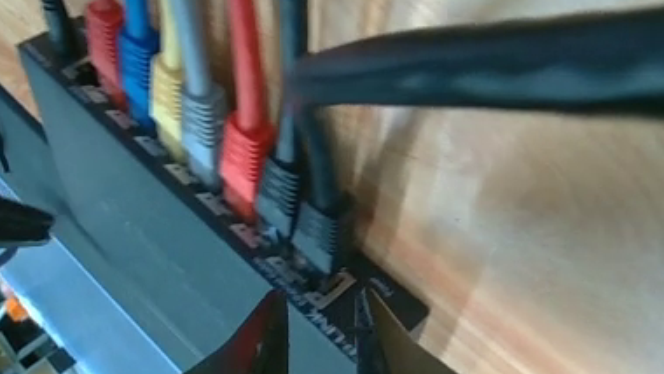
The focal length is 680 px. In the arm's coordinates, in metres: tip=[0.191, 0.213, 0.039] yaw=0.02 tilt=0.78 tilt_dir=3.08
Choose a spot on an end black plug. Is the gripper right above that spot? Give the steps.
End black plug: at (322, 233)
Where the gripper would land: (408, 234)
Offset right in the picture ≈ -0.013 m
Offset up in the picture ≈ 0.003 m
Picture right, in the arm's axes = (cos(yaw), sin(yaw)) = (cos(0.02), sin(0.02)) = (1.000, 0.020)
Picture up, in the arm's axes = (-sin(yaw), cos(yaw)) = (-0.020, 1.000)
Move = offset right × picture right + offset up × picture up = -0.013 × (1.000, 0.020) + 0.003 × (-0.020, 1.000) = (-0.013, 0.003) m
Target = tip + move = (0.191, 0.213) + (-0.013, 0.003) = (0.178, 0.216) m
Length of the move = √((-0.013)² + 0.003²) = 0.013 m
Lined up (within 0.02 m)? 0.013 < 0.02, so yes
